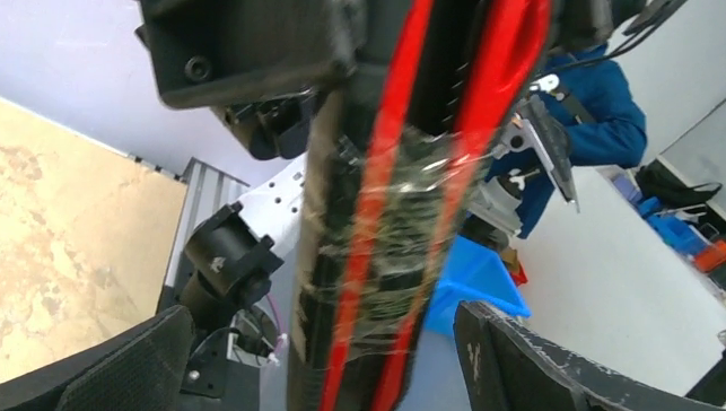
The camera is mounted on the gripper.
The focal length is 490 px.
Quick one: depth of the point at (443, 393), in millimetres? ~725 mm
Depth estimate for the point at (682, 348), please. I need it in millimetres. ~1668 mm
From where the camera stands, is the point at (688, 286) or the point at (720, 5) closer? the point at (688, 286)
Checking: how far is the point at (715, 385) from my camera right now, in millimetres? ~867 mm
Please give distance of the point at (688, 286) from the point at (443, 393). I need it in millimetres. ~1660 mm
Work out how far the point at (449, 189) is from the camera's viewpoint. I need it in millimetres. ~92 mm
